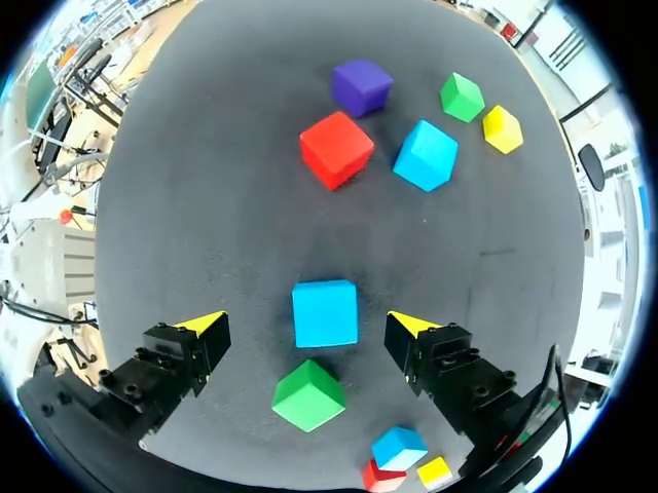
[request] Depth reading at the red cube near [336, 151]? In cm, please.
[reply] 10.6 centimeters.
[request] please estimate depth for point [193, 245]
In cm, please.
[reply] 13.1 centimeters.
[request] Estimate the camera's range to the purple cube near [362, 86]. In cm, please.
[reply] 11.0 centimeters.
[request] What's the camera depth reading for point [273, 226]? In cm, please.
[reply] 13.2 centimeters.
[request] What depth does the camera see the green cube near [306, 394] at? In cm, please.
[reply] 9.3 centimeters.
